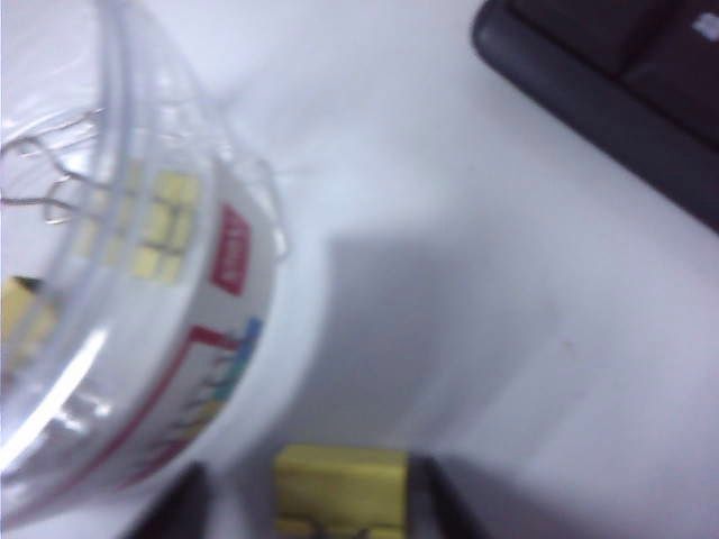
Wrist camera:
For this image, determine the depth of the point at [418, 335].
0.112 metres
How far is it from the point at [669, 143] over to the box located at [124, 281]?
0.099 metres
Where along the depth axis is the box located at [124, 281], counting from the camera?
0.062 metres
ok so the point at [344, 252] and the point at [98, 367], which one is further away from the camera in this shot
The point at [344, 252]
